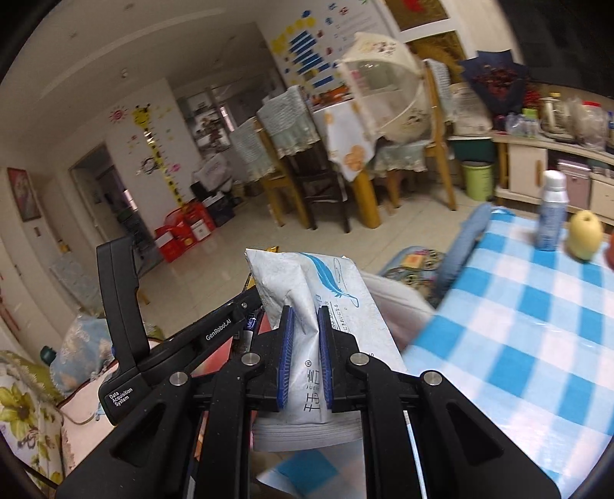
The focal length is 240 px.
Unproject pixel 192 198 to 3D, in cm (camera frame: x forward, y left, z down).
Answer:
(291.3, 159.5, -76.8)

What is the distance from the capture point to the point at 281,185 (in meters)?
1.754

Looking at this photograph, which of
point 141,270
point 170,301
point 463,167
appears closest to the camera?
point 463,167

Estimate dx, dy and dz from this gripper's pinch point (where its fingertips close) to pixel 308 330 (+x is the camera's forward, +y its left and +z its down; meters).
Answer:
(-0.017, 0.001, 0.001)

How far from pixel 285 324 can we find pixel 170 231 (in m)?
2.952

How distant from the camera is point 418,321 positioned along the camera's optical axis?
0.300 metres

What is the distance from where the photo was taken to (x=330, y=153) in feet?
3.713

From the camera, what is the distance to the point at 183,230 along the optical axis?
2.604 m

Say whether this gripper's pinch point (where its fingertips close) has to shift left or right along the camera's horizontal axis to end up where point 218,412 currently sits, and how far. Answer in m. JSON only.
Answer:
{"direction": "left", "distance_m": 0.027}

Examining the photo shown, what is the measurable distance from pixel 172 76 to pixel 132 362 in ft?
12.665

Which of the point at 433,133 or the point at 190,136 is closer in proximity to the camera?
the point at 433,133

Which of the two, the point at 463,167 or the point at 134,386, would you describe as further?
the point at 463,167

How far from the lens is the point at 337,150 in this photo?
1.141 meters

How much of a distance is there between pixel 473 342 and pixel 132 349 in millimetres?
329

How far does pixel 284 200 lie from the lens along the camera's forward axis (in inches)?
84.88

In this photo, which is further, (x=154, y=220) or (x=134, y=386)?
(x=154, y=220)

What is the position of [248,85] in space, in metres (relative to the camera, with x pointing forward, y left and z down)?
(3.584, 1.158, -3.236)

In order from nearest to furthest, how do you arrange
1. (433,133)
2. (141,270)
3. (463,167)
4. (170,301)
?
(433,133) → (463,167) → (170,301) → (141,270)

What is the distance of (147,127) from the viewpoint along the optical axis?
2255 mm

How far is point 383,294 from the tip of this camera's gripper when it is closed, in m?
0.247

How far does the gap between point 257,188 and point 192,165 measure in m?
1.067

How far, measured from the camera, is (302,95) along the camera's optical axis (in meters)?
0.995

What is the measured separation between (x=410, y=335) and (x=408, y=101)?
4.492 feet

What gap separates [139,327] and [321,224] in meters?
1.679

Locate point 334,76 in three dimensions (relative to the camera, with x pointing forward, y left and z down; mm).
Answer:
(1733, -234, -1647)

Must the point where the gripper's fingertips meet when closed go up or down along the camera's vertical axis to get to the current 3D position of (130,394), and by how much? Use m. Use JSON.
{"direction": "down", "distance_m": 0.038}

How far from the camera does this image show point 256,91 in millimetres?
3788
